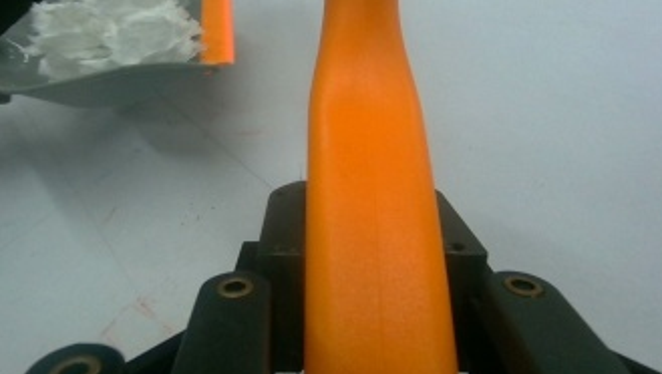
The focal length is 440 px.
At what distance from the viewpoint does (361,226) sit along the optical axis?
76mm

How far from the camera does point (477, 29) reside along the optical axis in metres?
0.30

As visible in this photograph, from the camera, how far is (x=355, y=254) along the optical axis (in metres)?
0.07

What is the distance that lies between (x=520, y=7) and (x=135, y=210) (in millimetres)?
291

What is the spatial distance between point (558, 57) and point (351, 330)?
261mm

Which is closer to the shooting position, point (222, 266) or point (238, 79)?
point (222, 266)

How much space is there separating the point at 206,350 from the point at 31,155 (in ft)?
1.15

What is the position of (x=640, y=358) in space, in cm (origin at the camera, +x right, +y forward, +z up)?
(11.1, 16.0, -6.2)

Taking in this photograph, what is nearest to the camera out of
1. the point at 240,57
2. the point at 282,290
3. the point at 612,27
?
the point at 282,290

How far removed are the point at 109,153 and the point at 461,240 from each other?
292 mm

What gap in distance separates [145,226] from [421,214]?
0.22 metres

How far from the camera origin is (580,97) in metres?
0.24

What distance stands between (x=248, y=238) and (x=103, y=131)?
0.573 ft

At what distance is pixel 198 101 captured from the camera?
0.32 meters

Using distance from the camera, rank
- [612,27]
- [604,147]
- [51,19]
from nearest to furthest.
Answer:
[604,147], [51,19], [612,27]

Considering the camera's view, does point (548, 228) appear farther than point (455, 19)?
No

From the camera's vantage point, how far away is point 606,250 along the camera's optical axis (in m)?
0.19

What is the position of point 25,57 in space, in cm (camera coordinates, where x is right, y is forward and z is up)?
(-18.0, 24.9, 7.6)

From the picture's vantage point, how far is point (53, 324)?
8.82 inches

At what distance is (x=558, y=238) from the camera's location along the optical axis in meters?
0.20

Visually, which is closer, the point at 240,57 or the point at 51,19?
the point at 51,19

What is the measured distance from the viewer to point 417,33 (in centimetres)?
31.5

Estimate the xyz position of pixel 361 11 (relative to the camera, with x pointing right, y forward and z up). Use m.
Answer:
(0.006, 0.096, 0.038)
